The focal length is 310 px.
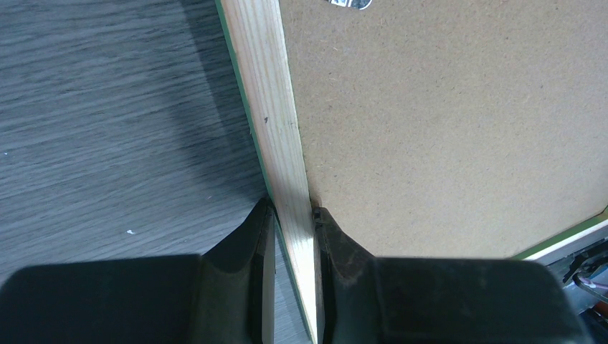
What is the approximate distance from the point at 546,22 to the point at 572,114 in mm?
75

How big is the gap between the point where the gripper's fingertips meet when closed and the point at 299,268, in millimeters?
34

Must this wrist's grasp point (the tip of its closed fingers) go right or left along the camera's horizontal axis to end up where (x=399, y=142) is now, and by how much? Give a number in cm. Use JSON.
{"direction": "right", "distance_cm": 4.8}

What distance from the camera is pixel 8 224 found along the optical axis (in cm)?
11.2

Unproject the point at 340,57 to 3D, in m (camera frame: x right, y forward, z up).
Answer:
(0.013, 0.111, 0.041)

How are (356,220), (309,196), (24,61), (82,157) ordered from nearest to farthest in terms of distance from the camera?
(24,61) < (82,157) < (309,196) < (356,220)

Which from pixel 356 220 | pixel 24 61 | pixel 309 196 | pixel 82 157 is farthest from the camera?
pixel 356 220

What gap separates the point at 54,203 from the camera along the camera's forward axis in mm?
114

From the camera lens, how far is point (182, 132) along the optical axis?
0.115 metres

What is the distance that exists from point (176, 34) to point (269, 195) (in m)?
0.071

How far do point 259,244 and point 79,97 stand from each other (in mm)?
73

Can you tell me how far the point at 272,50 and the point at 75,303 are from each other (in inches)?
3.42

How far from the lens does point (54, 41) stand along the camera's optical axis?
86 mm

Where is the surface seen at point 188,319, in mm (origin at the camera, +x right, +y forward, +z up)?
(-13, 34, -16)

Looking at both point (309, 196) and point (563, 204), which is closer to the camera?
point (309, 196)

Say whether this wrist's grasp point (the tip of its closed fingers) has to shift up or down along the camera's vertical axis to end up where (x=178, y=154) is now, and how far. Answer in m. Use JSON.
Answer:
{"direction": "up", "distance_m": 0.025}

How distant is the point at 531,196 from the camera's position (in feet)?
0.733

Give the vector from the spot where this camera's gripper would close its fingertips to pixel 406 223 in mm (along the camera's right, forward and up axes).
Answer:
(65, 37, -12)

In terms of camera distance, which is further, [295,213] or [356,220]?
[356,220]

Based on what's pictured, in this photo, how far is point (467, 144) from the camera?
0.162 meters

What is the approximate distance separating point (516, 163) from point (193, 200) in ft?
0.615

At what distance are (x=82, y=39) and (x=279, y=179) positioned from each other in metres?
0.078

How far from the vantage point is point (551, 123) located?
176 millimetres

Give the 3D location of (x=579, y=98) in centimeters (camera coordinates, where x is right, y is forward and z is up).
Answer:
(15.3, 17.0, 4.1)

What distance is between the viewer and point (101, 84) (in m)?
0.096

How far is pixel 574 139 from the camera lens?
19.5 centimetres

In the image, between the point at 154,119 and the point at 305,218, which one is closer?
the point at 154,119
